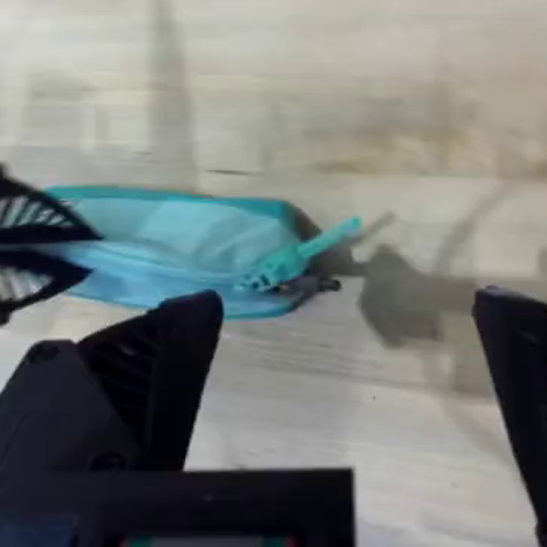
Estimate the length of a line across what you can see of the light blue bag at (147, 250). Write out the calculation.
Physical size ≈ 14.6 cm
Opposite edges: (49, 243), (307, 263)
Apparent size = √((307 - 49)² + (263 - 243)²) = 259 px
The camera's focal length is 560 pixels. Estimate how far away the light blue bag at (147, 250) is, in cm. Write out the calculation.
Depth = focal length × physical size / apparent size = 560 × 14.6 / 259 = 31.6 cm
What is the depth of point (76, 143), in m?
0.426
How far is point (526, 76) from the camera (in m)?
0.324
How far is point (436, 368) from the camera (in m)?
0.353
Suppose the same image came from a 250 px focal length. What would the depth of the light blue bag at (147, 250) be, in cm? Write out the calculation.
Depth = focal length × physical size / apparent size = 250 × 14.6 / 259 = 14.1 cm
